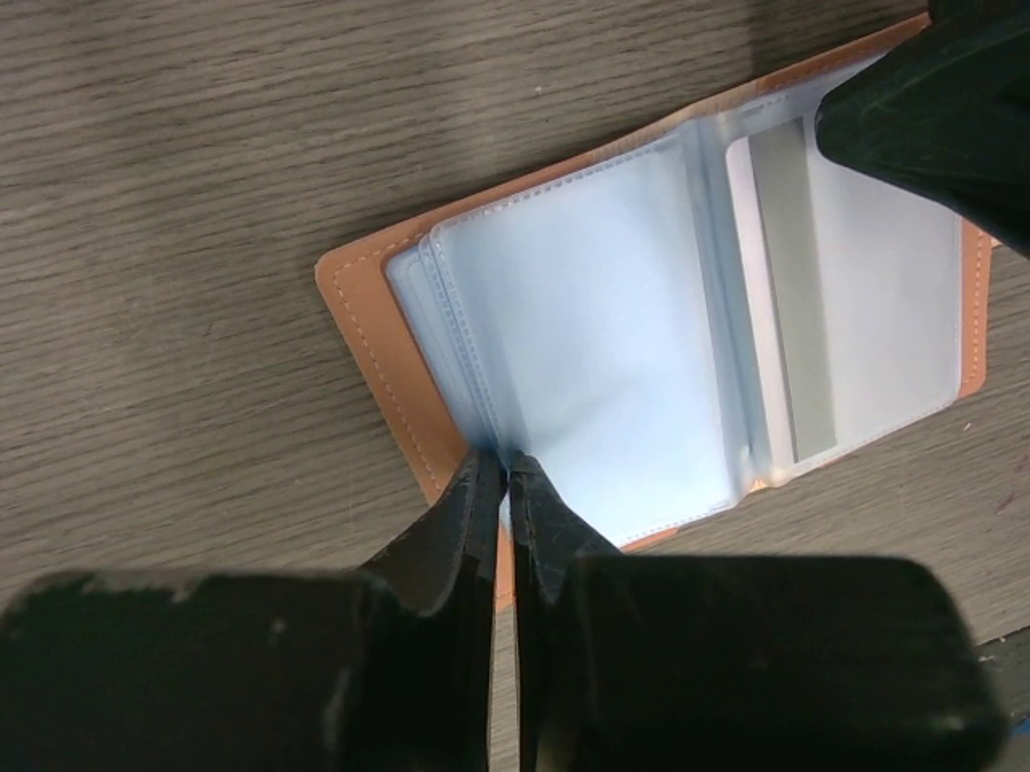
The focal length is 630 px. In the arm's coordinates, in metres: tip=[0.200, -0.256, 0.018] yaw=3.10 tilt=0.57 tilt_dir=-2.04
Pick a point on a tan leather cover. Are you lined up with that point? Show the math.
Tan leather cover: at (348, 274)
Spot straight below the gripper: (501, 465)
Gap right in the image ≈ -0.031 m
Gap up in the image ≈ 0.046 m
Image right, in the arm's axes = (cos(yaw), sin(yaw)) = (cos(3.10), sin(3.10)) = (-0.999, 0.042)
Image up, in the arm's axes = (-sin(yaw), cos(yaw)) = (-0.042, -0.999)
Move = gap right × image right + gap up × image up = -0.031 × (-0.999, 0.042) + 0.046 × (-0.042, -0.999) = (0.029, -0.047) m
New position = tip + move = (0.200, -0.256) + (0.029, -0.047) = (0.229, -0.303) m
Distance to move = √(0.029² + (-0.047)²) = 0.055 m
Lined up (within 0.02 m)? 0.055 ≥ 0.02, so no
